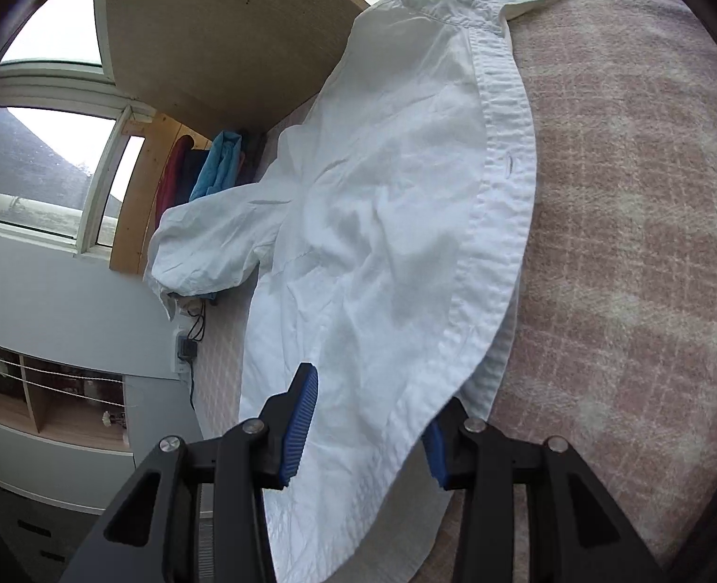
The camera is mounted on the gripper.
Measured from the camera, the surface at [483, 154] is 109 millimetres away.
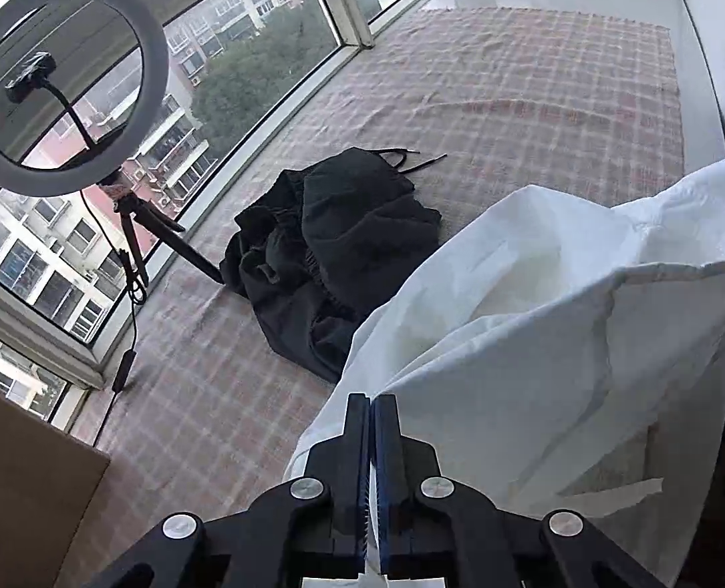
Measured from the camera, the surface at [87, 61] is 394 millimetres away.
